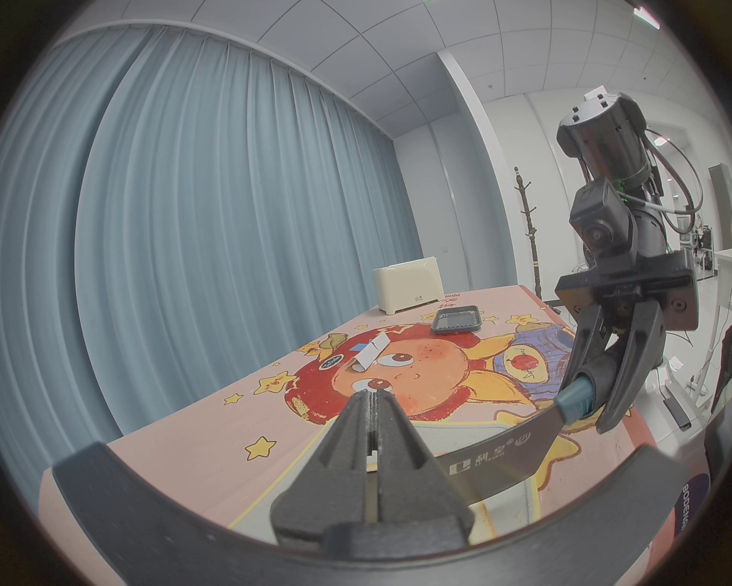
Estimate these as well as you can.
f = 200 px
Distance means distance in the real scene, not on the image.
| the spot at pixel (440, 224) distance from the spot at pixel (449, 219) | 0.14 m |
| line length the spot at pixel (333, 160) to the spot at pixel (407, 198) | 1.55 m |
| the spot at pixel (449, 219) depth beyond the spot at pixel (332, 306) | 1.26 m |
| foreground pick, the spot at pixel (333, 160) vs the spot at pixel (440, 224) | the spot at pixel (333, 160) |
